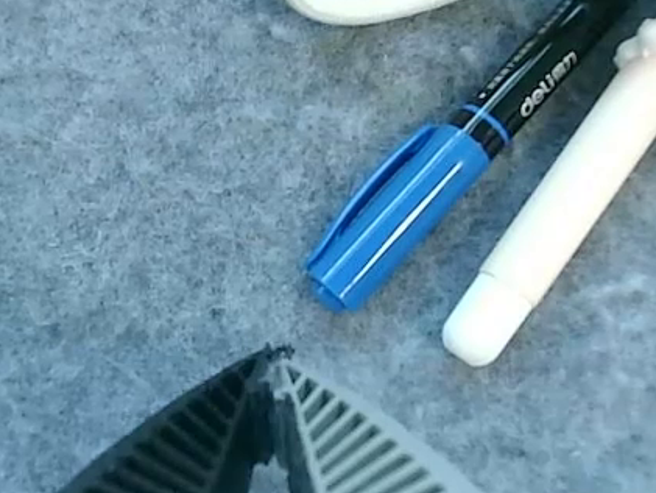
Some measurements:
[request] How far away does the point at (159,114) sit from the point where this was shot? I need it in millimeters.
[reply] 149
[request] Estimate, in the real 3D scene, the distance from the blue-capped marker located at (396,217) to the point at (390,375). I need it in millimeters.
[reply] 30
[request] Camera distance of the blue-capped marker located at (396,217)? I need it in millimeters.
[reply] 133
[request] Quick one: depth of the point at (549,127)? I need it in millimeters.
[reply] 140
